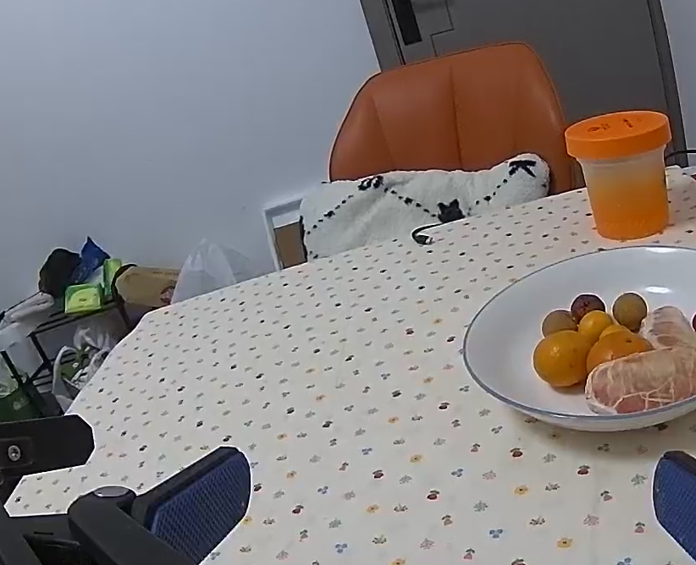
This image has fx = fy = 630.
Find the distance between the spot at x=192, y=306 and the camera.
30.6 inches

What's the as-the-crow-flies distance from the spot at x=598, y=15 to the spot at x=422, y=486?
67.6 inches

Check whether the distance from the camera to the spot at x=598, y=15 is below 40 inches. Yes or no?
no

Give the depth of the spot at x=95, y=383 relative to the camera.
26.3 inches

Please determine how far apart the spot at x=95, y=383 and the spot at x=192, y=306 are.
6.5 inches

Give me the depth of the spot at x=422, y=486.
14.0 inches

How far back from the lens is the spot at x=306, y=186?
77.4 inches

